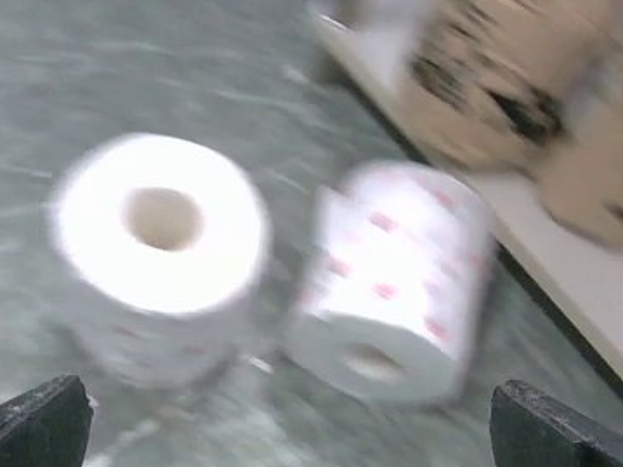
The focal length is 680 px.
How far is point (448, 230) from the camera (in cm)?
40.5
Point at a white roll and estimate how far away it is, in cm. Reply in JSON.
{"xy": [160, 226], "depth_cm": 36.7}
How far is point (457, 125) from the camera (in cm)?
44.9
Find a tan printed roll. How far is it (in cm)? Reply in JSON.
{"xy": [528, 7], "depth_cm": 38.3}
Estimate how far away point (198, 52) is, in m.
0.556
